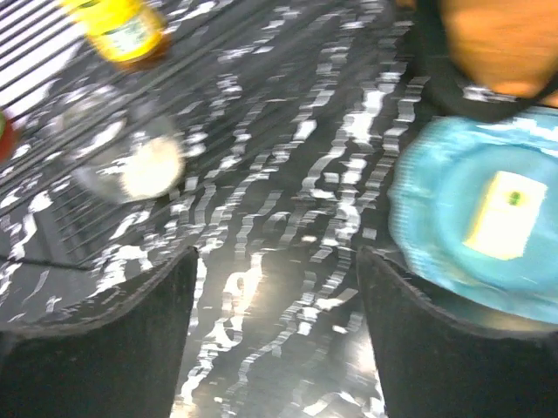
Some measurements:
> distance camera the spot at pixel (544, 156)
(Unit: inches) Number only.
12.3
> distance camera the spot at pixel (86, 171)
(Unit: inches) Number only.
11.4
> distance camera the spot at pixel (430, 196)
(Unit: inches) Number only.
12.5
